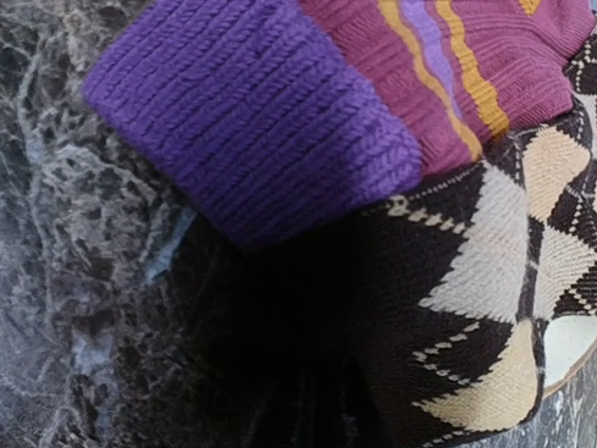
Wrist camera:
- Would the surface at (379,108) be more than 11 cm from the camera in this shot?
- no
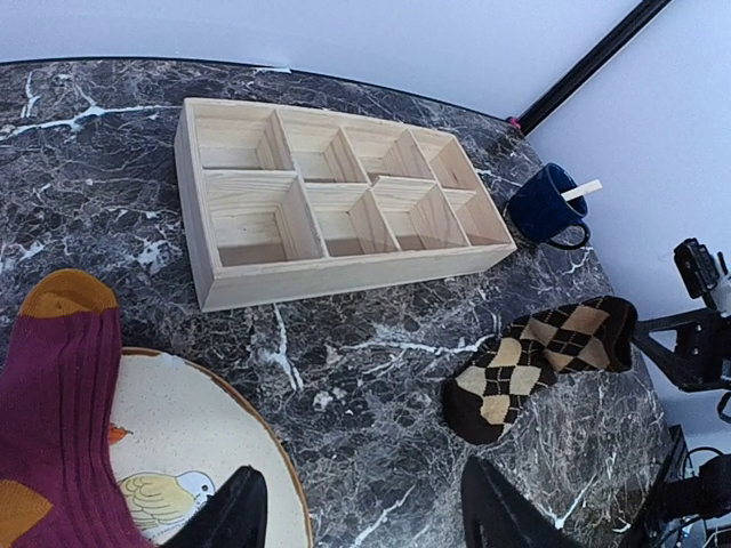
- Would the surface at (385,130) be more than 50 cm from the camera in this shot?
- no
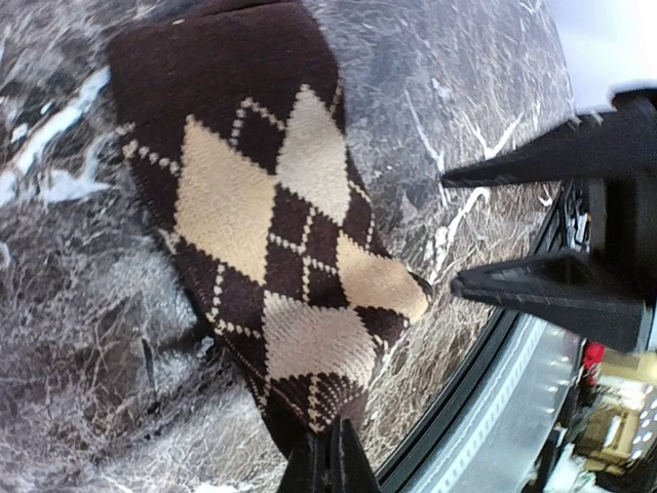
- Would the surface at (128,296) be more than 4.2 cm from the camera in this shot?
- yes
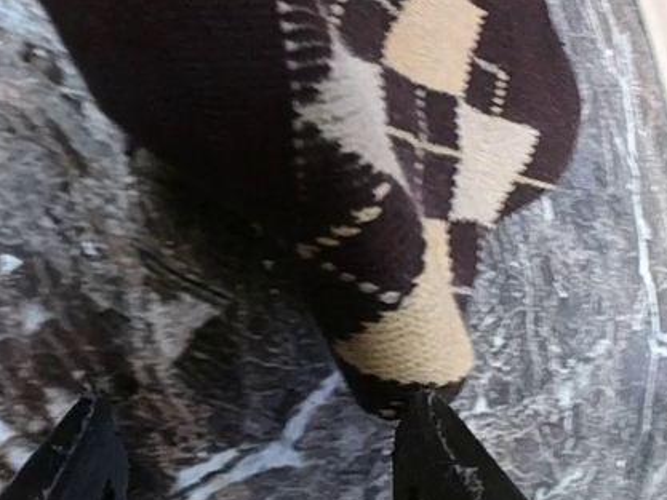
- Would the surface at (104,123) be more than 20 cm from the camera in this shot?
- no
